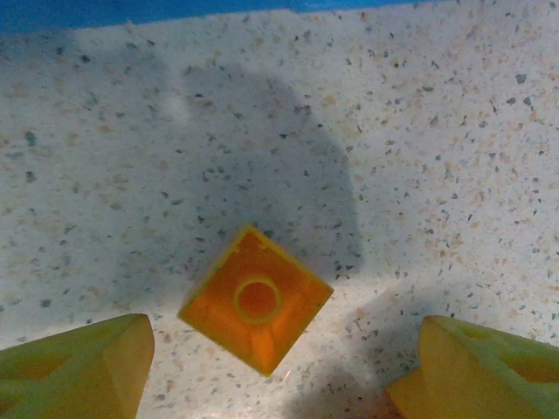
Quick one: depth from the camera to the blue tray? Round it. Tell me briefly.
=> Roughly 4 inches from the viewpoint.
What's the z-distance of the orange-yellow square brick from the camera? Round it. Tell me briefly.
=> That's 4 inches.
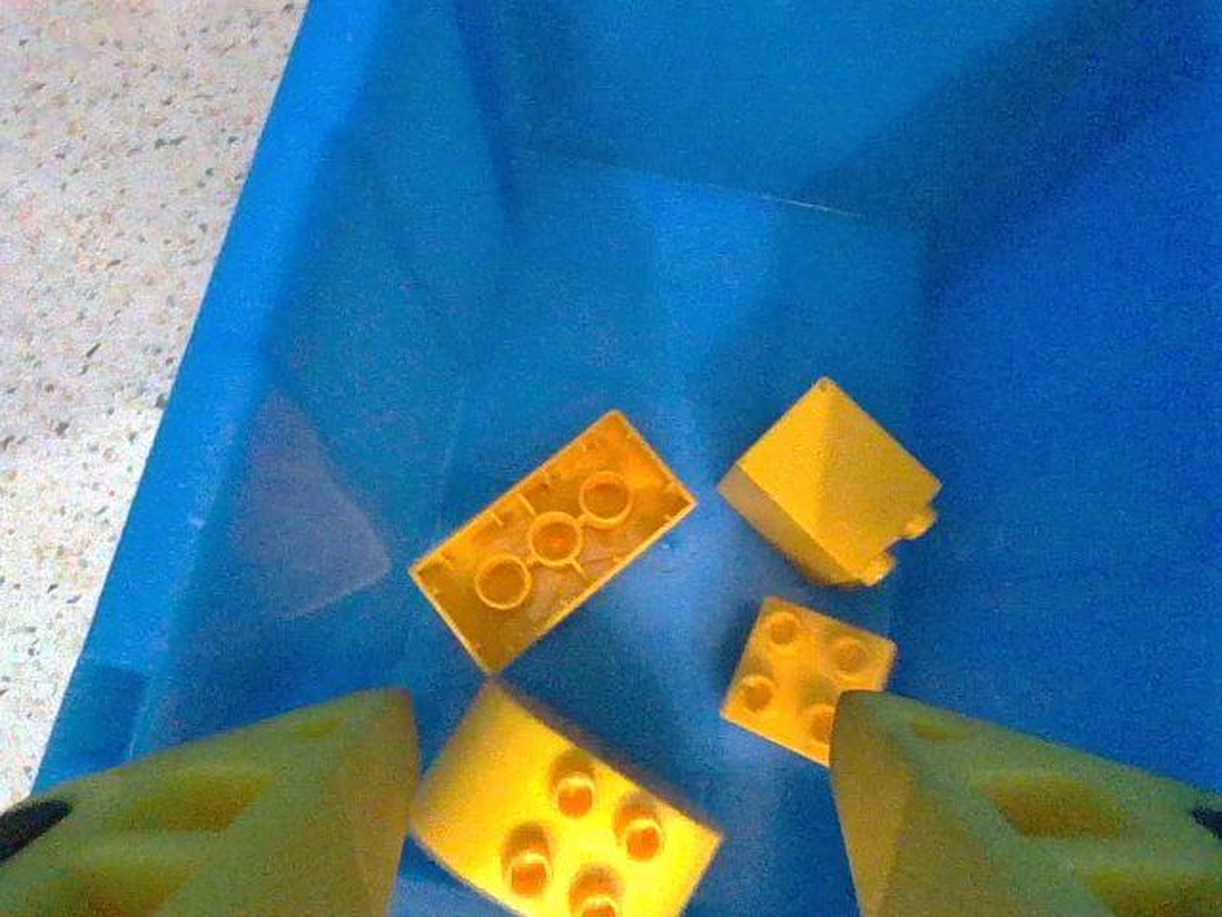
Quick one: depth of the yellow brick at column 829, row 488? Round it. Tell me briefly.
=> Roughly 7 inches from the viewpoint.
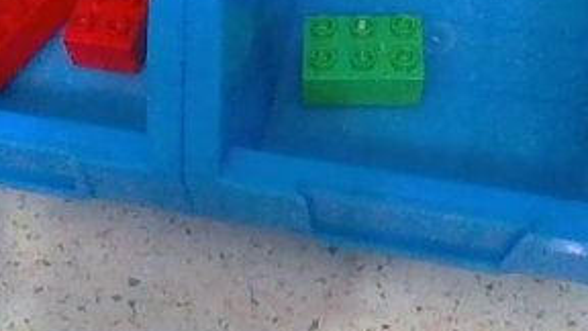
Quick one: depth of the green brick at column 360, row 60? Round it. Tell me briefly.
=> Roughly 13 inches from the viewpoint.
